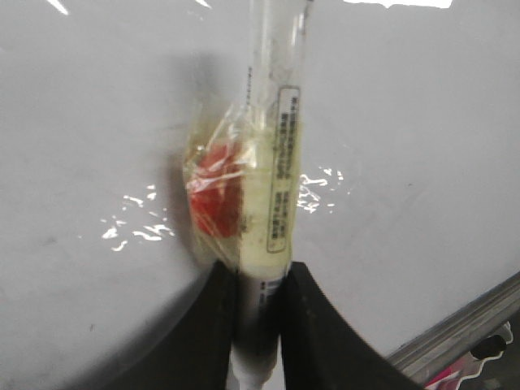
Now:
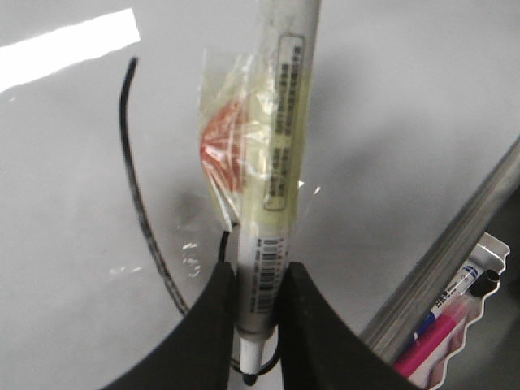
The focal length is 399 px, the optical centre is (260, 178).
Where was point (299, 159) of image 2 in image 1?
moved
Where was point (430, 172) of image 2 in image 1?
out of view
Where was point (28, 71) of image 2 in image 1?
out of view
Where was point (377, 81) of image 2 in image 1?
out of view
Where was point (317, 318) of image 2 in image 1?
on the gripper
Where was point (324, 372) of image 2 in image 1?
on the gripper
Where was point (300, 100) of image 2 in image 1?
moved
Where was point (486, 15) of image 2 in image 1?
out of view
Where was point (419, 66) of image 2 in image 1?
out of view
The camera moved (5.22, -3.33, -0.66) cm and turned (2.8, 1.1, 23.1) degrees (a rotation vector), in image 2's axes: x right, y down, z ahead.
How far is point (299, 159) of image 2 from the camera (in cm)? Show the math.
In image 1: it moved, so can't triangulate
Estimated depth ~ 10.0 cm
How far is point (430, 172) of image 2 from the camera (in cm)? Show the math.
In image 1: out of view, so can't triangulate
Estimated depth ~ 23.5 cm
